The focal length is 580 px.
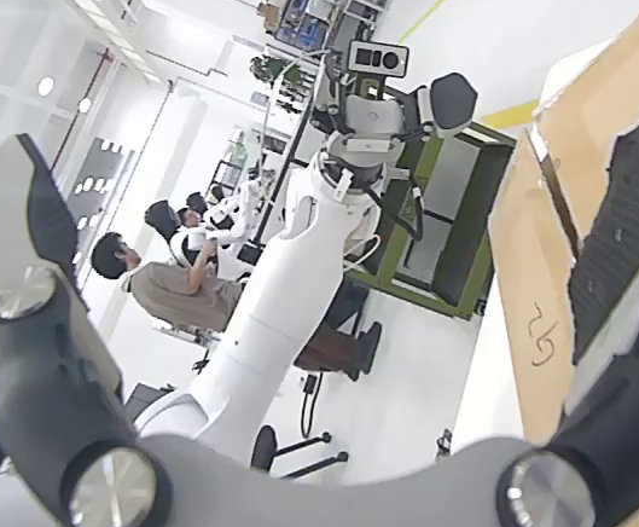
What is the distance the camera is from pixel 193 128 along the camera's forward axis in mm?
6383

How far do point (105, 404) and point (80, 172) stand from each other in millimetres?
7117

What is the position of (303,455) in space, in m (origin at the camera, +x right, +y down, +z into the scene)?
(-0.112, 1.072, 3.708)

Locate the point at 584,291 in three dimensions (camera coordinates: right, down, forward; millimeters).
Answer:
(43, 5, 97)

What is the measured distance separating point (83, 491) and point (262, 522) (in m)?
0.018

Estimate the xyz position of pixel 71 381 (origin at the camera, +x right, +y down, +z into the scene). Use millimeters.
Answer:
(-31, 14, 78)

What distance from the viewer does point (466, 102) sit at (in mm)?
493

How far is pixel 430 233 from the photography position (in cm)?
233.8

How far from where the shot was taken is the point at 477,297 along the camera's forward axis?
2.105 m

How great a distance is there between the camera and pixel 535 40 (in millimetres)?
2537

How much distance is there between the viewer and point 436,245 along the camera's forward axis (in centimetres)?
234.2

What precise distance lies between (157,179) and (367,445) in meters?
4.428

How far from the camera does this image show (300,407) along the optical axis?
4157mm

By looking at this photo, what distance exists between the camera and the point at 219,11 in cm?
515.8

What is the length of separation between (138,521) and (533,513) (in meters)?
0.038

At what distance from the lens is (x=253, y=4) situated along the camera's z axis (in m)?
5.079

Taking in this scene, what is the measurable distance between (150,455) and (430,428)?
95.62 inches
